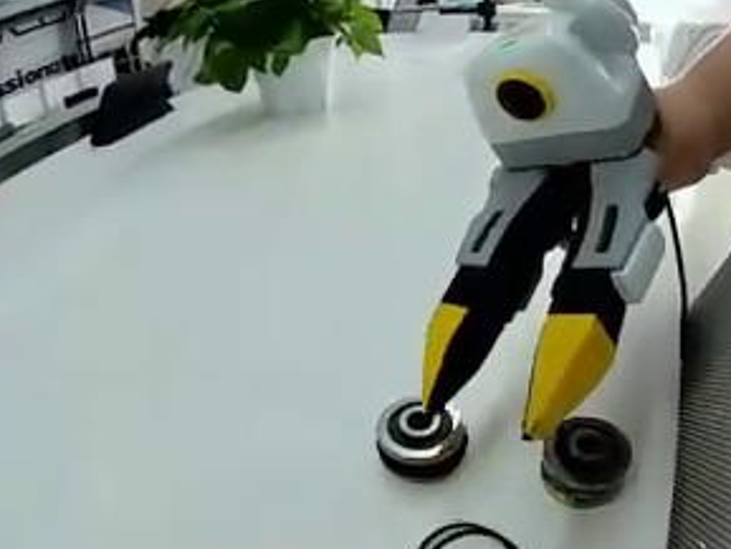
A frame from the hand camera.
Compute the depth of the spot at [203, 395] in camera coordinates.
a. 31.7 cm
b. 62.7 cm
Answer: a.
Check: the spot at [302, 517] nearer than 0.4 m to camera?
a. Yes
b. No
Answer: a.
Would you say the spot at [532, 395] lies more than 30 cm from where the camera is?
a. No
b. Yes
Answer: a.
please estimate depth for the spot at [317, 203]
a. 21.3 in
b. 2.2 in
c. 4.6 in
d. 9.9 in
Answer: a.
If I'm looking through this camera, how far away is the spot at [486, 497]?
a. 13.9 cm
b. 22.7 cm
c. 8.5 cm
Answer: b.
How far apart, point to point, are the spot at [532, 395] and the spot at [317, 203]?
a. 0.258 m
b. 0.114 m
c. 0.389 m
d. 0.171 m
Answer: c.
